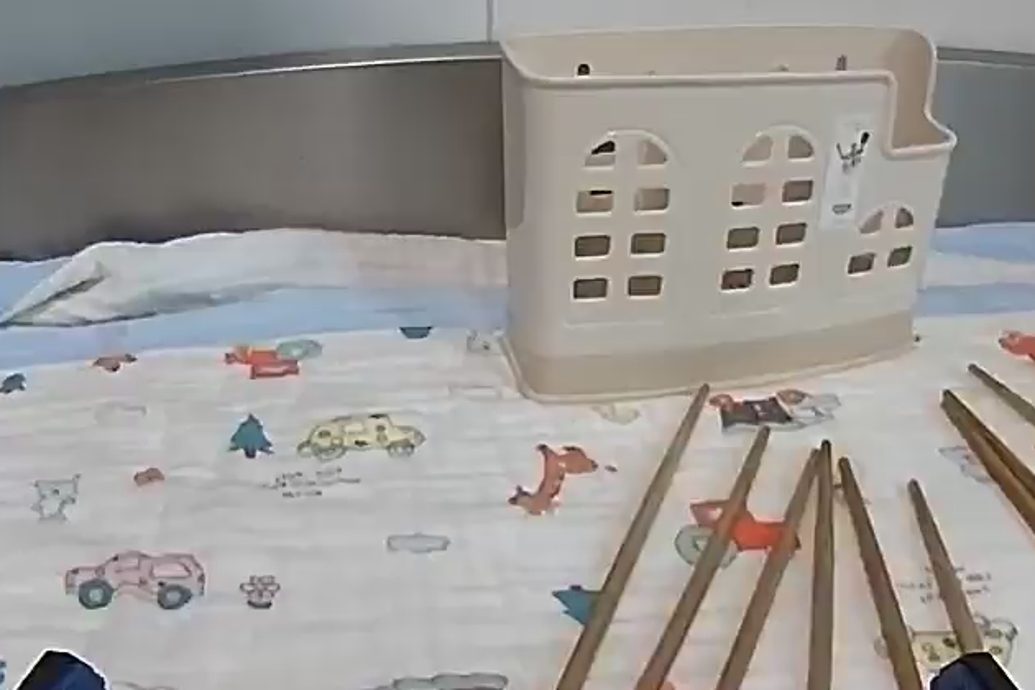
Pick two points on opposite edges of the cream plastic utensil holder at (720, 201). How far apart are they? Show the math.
Actual span ~ 15.3 cm
Edges: (727, 30), (733, 383)
Apparent span = sqrt((733 - 727)**2 + (383 - 30)**2) = 353 px
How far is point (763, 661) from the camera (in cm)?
31.2
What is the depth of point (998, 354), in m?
0.463
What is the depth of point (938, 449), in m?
0.400
